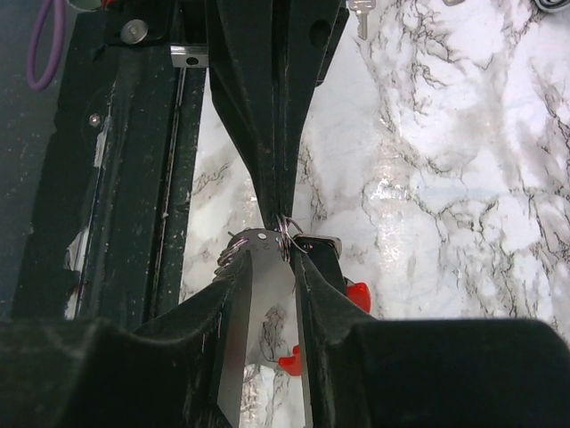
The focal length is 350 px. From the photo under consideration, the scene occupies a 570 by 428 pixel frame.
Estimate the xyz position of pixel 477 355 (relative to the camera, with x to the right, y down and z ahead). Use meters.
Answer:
(0.018, 0.013, 0.032)

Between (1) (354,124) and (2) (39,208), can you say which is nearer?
(1) (354,124)

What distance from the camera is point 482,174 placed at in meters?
0.27

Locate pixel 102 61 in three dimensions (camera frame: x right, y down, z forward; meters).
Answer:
(-0.189, -0.158, 0.355)

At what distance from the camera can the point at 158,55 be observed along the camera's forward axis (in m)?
0.35

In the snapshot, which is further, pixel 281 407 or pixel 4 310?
pixel 4 310

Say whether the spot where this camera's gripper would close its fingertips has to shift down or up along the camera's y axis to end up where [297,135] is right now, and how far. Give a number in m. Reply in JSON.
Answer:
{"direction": "up", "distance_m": 0.052}

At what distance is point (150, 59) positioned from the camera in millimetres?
350

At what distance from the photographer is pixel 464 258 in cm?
25.7

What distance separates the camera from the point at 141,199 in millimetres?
314

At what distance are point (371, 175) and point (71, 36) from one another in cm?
35.2

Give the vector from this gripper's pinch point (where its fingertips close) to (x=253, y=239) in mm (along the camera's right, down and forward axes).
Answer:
(-9, -9, 11)

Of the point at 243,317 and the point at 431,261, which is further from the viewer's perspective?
the point at 431,261

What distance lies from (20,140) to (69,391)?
1.349 feet

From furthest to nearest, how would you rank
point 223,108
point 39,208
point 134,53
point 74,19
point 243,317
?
point 74,19
point 134,53
point 39,208
point 223,108
point 243,317

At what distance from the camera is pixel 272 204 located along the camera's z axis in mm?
151

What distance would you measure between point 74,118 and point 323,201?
0.858 ft

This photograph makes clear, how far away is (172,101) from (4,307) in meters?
0.24

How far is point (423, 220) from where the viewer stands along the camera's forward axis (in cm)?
26.9

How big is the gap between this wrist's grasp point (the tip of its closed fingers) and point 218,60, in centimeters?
9.1

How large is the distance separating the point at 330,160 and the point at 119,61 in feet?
0.80

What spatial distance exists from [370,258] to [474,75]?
0.18 meters

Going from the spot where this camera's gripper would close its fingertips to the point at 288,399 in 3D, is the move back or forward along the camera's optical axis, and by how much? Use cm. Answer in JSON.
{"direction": "forward", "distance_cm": 10.2}

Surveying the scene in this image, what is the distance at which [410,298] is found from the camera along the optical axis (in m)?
0.26

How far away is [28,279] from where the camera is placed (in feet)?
1.00

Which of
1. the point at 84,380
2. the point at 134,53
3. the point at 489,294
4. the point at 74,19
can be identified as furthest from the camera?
the point at 74,19

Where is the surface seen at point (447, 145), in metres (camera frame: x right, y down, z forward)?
(0.129, -0.057, 0.281)
